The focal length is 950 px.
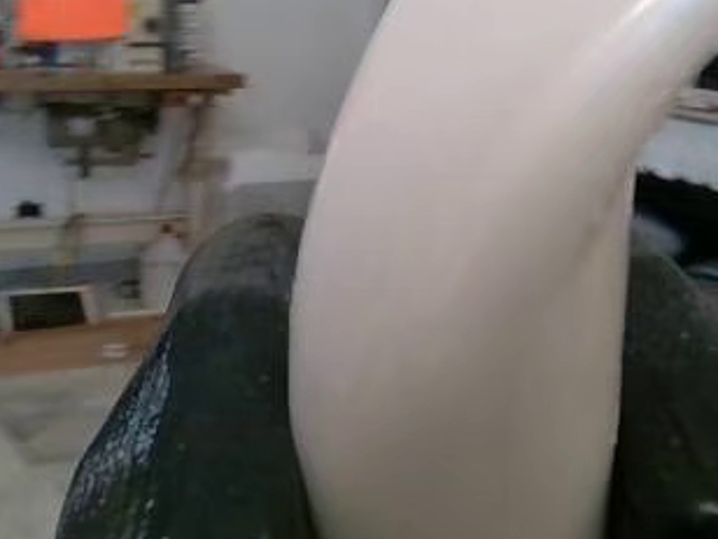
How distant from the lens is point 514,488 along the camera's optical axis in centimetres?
5.9

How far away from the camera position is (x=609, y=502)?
0.208 ft

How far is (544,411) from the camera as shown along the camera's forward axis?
57 mm

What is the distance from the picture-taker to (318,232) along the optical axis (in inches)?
2.39

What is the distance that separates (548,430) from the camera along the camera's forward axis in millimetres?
58

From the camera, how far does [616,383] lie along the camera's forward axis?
0.201ft

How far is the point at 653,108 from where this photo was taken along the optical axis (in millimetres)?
66

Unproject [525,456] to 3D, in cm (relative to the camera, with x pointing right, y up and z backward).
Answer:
(1.0, -1.1, -5.8)

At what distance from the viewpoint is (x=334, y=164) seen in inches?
2.44

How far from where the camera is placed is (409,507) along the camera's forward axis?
0.193 feet

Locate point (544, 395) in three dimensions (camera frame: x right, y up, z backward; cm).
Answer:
(1.1, -0.7, -5.7)
